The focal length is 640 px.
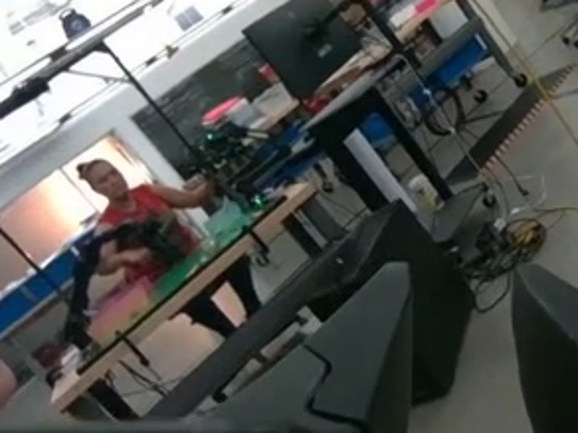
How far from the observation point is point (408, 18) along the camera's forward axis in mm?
4256

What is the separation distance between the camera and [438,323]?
240.2 centimetres

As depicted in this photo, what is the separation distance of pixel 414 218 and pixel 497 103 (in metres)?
2.39

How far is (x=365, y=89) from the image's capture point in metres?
3.23

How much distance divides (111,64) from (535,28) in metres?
3.46

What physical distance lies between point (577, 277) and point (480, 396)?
589 millimetres

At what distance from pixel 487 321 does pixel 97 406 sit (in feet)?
4.97

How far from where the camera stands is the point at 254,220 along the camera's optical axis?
2711 mm

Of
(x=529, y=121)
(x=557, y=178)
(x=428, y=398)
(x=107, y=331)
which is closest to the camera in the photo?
(x=428, y=398)

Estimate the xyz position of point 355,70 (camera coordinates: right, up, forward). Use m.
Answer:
(0.364, 0.791, 3.424)

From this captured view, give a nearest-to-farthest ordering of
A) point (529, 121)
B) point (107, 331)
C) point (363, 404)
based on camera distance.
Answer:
point (363, 404) → point (107, 331) → point (529, 121)

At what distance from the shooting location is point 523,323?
0.09 meters

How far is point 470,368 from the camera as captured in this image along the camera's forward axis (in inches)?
90.61

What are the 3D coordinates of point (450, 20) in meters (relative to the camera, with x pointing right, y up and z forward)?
(1.204, 1.465, 4.596)

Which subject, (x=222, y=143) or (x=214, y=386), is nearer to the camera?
(x=214, y=386)

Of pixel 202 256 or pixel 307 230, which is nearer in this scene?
pixel 202 256

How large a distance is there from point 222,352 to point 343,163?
129.4 cm

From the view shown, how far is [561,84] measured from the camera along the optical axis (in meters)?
4.14

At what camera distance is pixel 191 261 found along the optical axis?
9.375 ft

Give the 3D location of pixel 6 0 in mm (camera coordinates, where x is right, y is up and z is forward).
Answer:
(-1750, 1372, 4337)

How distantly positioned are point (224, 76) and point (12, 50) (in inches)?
52.71

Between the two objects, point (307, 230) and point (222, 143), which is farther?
point (222, 143)

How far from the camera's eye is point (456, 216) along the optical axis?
3.30 meters
